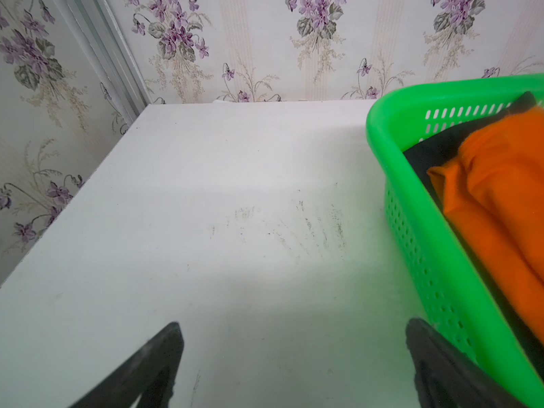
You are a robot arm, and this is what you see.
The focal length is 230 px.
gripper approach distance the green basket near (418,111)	13 cm
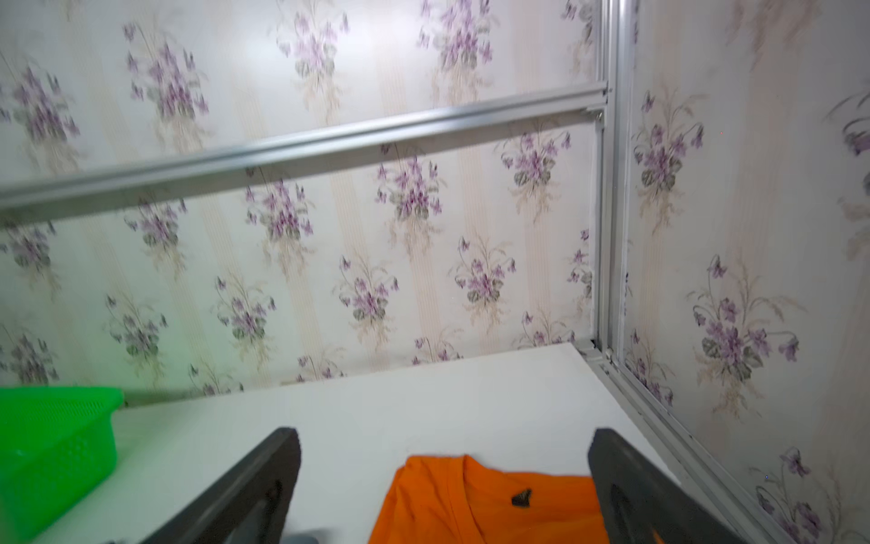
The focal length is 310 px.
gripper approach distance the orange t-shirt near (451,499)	12 cm
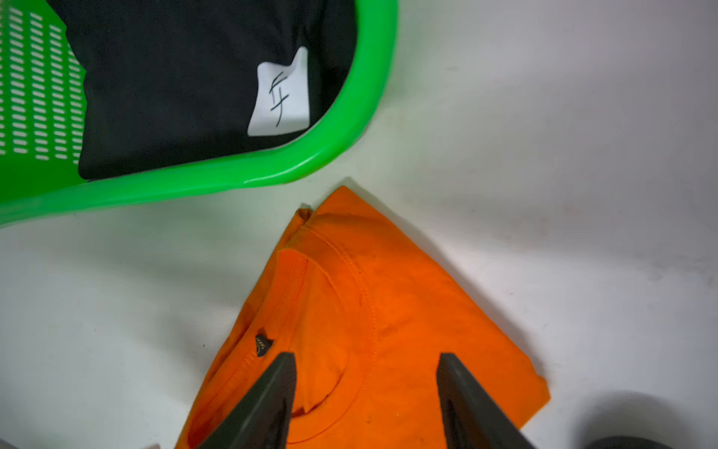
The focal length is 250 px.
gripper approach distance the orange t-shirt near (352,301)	7 cm
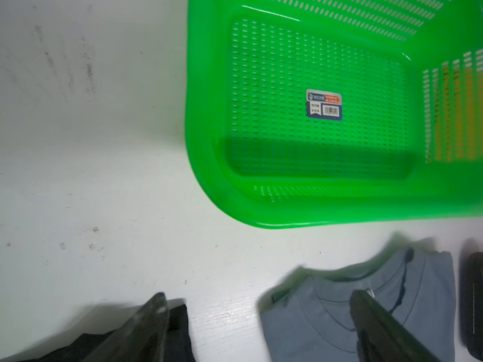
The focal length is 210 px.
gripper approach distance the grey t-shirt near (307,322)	9 cm
